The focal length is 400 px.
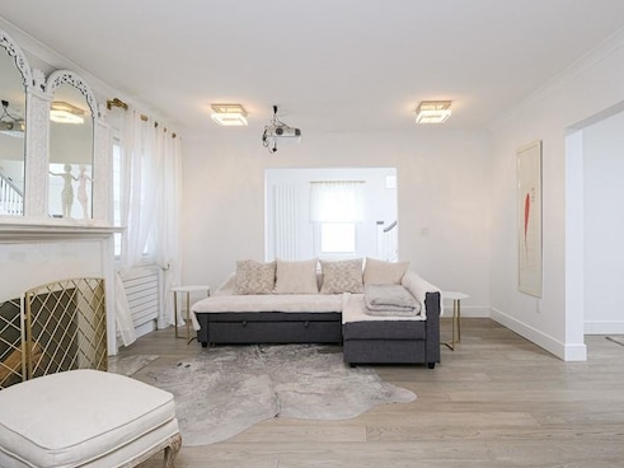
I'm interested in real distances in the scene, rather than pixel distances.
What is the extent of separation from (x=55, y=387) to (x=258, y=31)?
2.47 m

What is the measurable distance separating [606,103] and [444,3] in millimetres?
1667

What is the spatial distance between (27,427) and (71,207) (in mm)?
2192

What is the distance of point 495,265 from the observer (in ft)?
17.5

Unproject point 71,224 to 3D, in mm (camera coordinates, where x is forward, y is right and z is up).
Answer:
(3268, -1941, 77)

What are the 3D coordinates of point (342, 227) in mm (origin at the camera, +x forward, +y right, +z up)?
(7753, 601, 135)

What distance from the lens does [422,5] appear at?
2474 millimetres

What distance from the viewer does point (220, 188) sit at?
5757 millimetres

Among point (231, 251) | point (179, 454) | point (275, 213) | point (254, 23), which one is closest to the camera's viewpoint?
point (179, 454)

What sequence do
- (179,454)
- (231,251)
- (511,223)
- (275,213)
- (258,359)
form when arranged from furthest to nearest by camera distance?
(275,213)
(231,251)
(511,223)
(258,359)
(179,454)

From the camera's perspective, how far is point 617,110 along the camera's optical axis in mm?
3091

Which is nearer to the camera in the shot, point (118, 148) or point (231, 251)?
point (118, 148)

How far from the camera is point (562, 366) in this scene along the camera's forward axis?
11.5ft

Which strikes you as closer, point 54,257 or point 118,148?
point 54,257

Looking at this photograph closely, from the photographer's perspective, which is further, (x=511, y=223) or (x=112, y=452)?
(x=511, y=223)

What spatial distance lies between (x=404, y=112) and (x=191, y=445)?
402 cm

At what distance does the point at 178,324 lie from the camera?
5.19 meters

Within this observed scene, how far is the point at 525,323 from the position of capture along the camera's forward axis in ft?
14.6

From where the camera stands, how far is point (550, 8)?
251 cm

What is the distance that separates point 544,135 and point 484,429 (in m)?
3.03

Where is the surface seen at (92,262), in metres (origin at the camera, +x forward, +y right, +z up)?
(3.63, -1.98, -0.26)

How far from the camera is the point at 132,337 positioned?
167 inches

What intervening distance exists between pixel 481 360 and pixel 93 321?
352 cm
